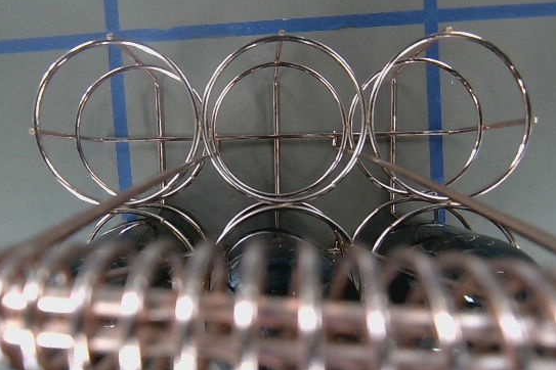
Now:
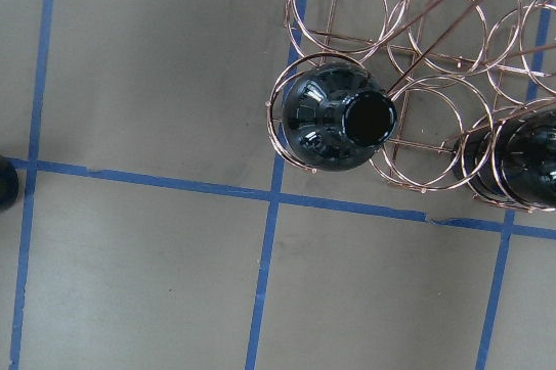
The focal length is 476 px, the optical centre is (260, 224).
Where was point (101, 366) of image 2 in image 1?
out of view
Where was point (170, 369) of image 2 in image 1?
out of view
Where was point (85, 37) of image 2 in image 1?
out of view
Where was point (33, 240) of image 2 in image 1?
out of view
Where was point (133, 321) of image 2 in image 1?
out of view
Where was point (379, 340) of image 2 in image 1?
out of view
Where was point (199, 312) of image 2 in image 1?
out of view
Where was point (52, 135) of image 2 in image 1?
out of view
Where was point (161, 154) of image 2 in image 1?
out of view
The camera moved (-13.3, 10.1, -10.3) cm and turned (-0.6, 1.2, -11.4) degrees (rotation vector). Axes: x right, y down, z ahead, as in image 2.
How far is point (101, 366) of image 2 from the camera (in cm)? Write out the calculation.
In image 1: out of view, so can't triangulate
Depth by eye ≈ 49.7 cm
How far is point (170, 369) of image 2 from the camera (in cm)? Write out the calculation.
In image 1: out of view, so can't triangulate
Depth by eye ≈ 49.7 cm
